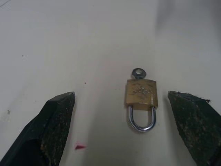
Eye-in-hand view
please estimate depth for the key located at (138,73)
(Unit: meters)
Close to 0.125 m.
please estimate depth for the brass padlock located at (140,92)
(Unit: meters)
Close to 0.103 m.
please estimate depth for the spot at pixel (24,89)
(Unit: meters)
Close to 0.127 m.
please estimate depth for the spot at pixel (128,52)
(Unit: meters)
Close to 0.144 m.
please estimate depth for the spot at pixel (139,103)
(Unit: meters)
Close to 0.099 m.
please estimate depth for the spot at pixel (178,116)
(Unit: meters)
Close to 0.085 m.
